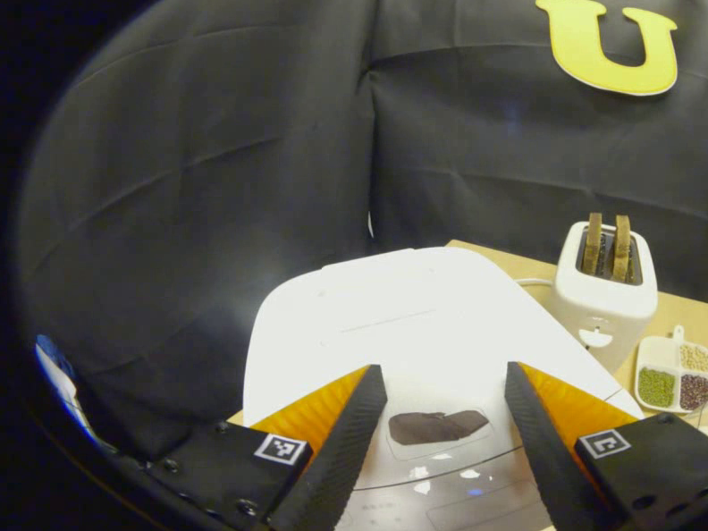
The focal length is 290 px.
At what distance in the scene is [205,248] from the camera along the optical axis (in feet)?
2.265

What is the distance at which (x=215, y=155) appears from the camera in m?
0.606

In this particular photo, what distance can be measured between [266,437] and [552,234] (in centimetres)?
73.2

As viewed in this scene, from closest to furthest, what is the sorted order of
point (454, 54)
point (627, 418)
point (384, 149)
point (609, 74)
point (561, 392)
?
1. point (627, 418)
2. point (561, 392)
3. point (609, 74)
4. point (454, 54)
5. point (384, 149)

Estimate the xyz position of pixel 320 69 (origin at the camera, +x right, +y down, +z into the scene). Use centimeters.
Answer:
(-14.6, -60.2, 61.9)

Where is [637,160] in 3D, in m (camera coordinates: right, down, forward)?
(0.576, -0.259, 0.333)

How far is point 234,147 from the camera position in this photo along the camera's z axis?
0.624 metres

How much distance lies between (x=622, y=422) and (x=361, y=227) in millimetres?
902

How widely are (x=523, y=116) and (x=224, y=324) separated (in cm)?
101.3

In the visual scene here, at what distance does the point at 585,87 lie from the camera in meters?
0.335

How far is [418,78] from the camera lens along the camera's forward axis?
0.594m

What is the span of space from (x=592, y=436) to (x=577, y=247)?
1.247 ft

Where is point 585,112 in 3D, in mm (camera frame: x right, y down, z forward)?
(461, -382, 371)

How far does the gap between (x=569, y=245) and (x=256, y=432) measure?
1.475ft

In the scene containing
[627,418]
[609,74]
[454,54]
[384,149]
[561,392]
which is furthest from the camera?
[384,149]

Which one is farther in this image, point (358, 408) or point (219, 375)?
point (219, 375)

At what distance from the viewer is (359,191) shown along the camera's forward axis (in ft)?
2.855

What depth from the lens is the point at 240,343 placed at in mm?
845

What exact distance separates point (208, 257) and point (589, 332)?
2.692 ft

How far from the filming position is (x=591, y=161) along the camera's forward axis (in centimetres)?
41.9

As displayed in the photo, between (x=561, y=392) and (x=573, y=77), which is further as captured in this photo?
(x=573, y=77)

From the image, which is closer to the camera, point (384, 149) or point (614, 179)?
point (614, 179)

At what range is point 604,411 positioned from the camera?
6.4 cm
